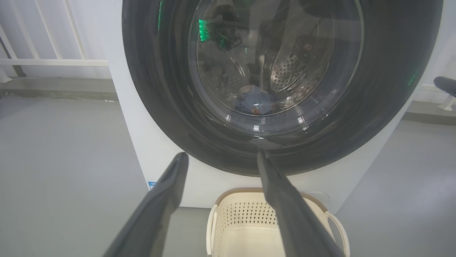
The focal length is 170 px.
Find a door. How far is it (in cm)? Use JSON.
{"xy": [149, 107], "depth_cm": 30.7}
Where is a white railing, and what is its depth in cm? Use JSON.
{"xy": [53, 62], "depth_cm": 111.4}
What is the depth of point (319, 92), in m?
0.34
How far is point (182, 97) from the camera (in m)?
0.32
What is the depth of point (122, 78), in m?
0.30
